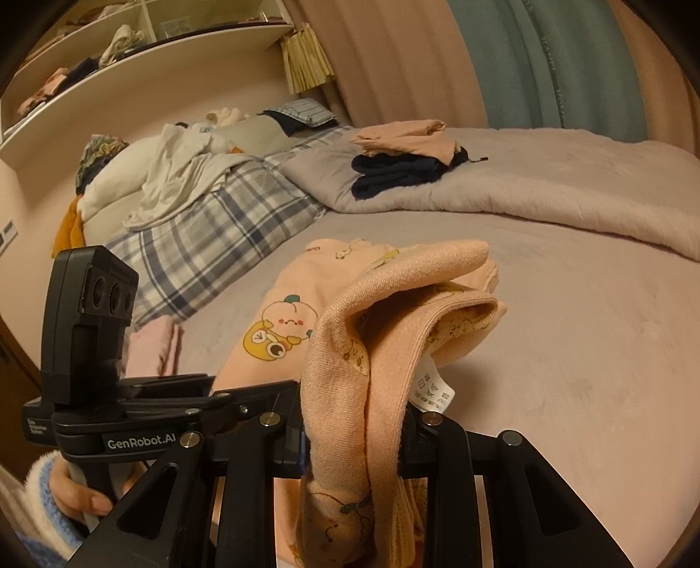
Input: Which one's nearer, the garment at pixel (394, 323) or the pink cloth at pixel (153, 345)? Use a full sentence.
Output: Between the garment at pixel (394, 323) and the pink cloth at pixel (153, 345), the one that comes first in depth is the garment.
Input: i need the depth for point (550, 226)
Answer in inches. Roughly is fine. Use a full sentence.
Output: Point (550, 226) lies at roughly 16 in from the camera.
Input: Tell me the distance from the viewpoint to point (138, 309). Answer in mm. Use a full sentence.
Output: The camera is separated from point (138, 309) by 545 mm.
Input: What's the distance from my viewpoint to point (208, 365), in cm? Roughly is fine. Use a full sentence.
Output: In camera coordinates, point (208, 365) has a depth of 44 cm.
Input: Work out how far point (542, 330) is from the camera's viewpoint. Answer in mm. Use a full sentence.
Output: The camera is separated from point (542, 330) by 268 mm.
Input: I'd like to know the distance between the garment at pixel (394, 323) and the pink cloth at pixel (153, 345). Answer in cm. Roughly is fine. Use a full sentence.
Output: The pink cloth at pixel (153, 345) lies at a distance from the garment at pixel (394, 323) of about 61 cm.
